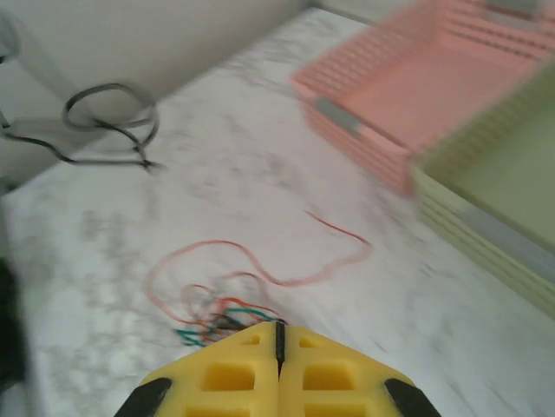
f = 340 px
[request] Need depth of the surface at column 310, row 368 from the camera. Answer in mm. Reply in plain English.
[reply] Along the camera's viewing axis, the surface at column 310, row 368 is 71 mm out.
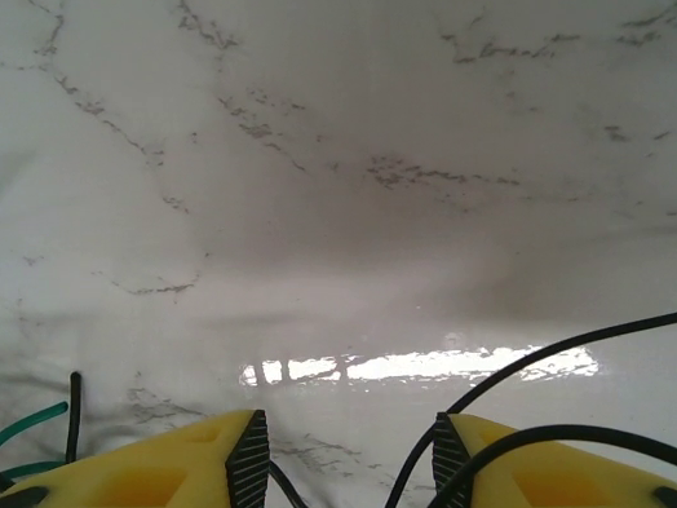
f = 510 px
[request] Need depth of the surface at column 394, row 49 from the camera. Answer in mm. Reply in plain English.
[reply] Along the camera's viewing axis, the surface at column 394, row 49 is 98 mm out.
